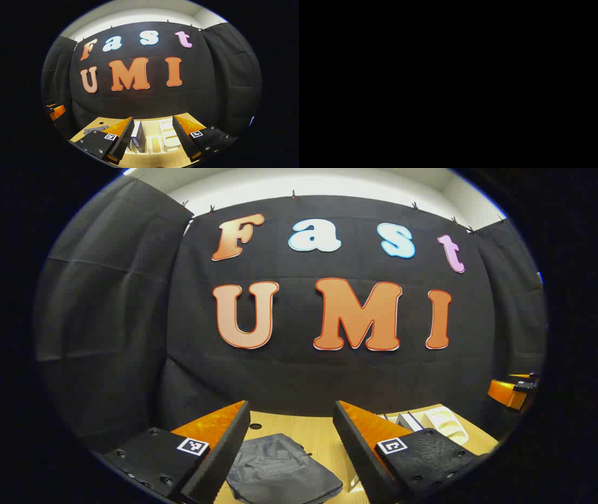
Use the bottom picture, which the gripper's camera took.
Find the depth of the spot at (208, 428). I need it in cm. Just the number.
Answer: 8.5
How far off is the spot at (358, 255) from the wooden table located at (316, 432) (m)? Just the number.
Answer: 0.921
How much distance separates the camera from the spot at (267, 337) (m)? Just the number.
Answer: 0.746
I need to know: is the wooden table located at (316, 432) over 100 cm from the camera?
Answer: no
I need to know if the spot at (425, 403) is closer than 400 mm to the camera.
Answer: no
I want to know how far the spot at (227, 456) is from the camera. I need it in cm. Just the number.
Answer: 7.3
